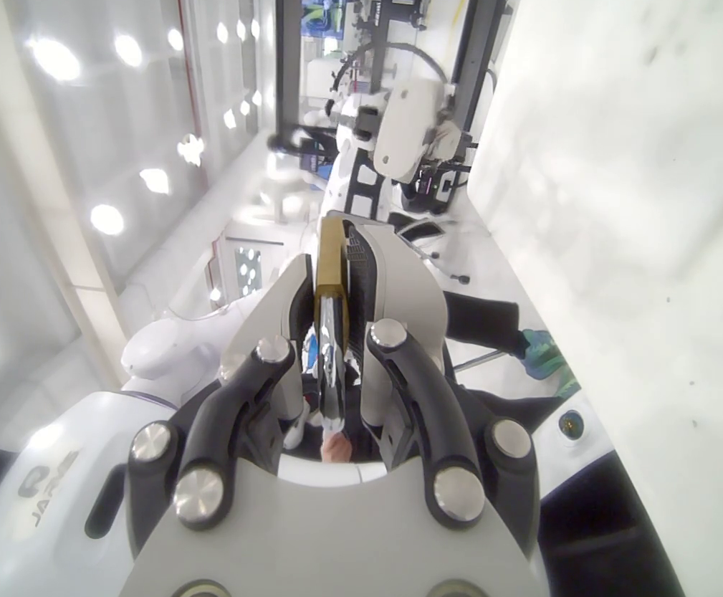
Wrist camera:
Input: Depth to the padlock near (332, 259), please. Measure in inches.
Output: 4.2 in from the camera.
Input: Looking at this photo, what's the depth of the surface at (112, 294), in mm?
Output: 3831 mm, roughly.
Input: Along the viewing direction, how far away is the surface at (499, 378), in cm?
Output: About 145.7 cm from the camera.
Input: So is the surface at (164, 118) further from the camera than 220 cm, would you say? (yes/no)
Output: Yes
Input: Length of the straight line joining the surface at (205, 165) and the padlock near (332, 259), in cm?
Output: I'd say 566.1 cm.
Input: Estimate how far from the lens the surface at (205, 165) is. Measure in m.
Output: About 4.869 m from the camera.
